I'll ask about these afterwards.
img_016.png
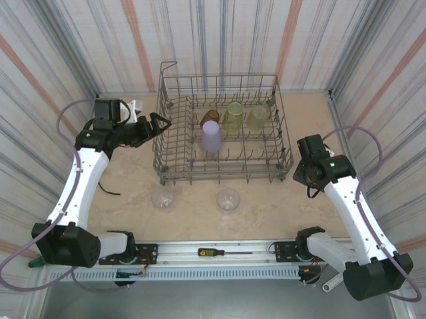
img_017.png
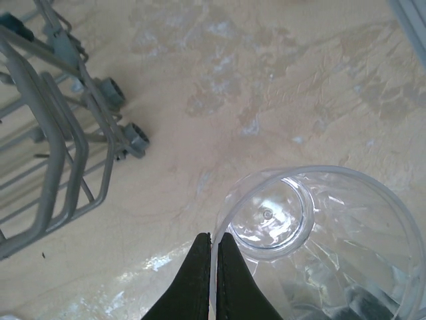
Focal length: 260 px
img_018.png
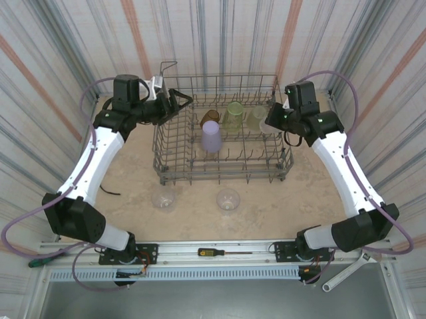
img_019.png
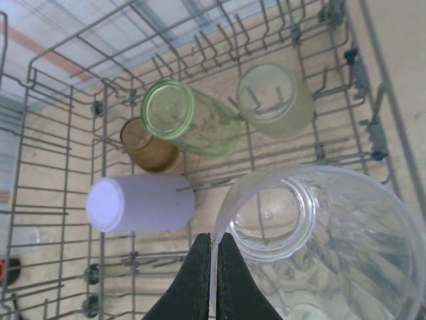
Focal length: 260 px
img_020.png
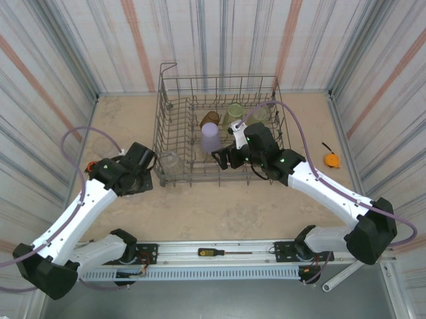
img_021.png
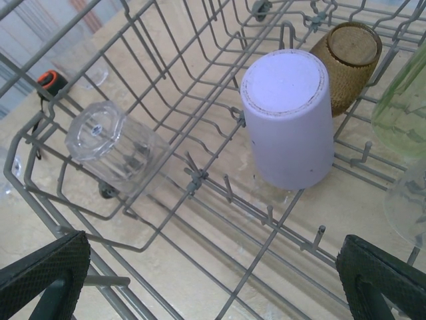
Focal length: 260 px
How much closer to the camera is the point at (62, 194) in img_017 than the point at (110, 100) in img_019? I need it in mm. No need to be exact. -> 325 millimetres
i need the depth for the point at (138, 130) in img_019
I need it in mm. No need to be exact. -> roughly 349 millimetres
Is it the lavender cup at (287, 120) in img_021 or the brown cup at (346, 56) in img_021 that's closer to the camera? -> the lavender cup
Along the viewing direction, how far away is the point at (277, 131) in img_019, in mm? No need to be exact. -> roughly 281 millimetres
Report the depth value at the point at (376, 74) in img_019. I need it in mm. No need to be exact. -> roughly 347 millimetres
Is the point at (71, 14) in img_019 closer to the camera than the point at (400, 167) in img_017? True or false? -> false
